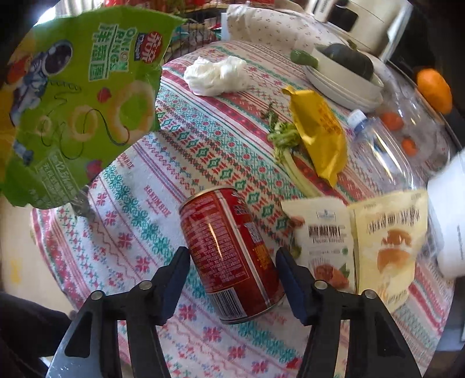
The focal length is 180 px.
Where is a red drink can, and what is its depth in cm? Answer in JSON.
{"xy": [230, 250], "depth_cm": 9.5}
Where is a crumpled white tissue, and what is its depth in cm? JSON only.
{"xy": [218, 76], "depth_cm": 18.6}
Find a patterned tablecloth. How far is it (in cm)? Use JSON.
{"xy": [139, 221], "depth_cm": 14.7}
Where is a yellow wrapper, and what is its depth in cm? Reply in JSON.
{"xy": [320, 134], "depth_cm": 14.8}
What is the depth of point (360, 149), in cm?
20.4
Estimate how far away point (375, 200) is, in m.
0.124
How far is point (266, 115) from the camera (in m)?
0.202
